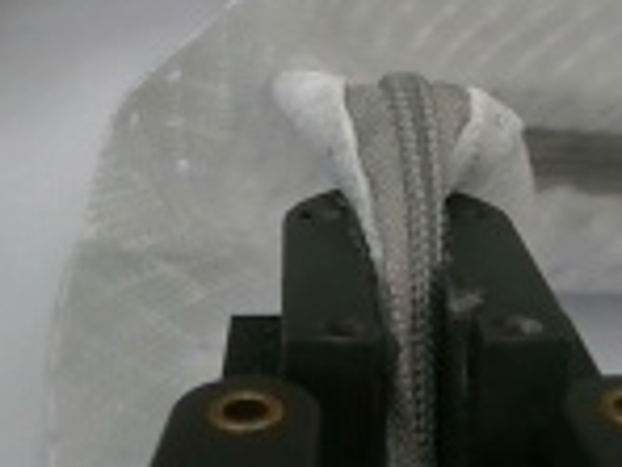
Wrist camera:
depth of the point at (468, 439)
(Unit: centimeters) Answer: 8.0 cm
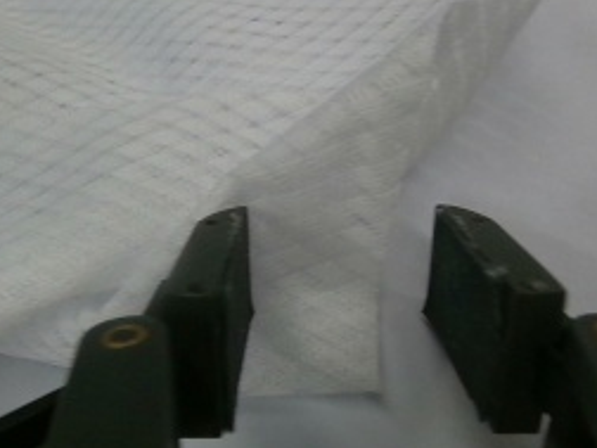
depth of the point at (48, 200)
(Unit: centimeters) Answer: 17.4 cm
